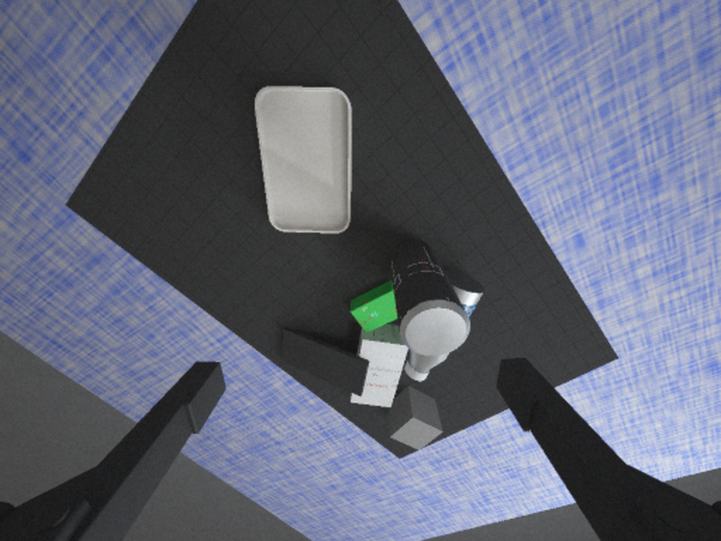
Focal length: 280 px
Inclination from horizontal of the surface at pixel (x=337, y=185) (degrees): 0
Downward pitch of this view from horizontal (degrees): 63
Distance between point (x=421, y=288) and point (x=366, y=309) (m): 0.12
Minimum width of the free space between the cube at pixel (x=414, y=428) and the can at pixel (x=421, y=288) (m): 0.18
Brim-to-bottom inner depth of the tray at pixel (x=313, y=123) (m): 0.01
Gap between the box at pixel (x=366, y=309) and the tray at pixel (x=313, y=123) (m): 0.09
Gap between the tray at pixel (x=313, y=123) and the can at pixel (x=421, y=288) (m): 0.06
